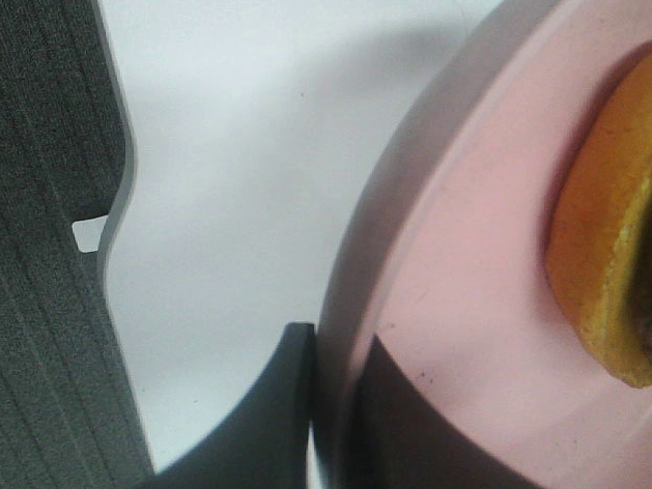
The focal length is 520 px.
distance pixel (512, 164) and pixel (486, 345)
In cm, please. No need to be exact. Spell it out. Five centimetres
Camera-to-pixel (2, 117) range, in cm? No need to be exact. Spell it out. Eighty-five centimetres
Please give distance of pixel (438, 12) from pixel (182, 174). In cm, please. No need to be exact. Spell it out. Fourteen centimetres
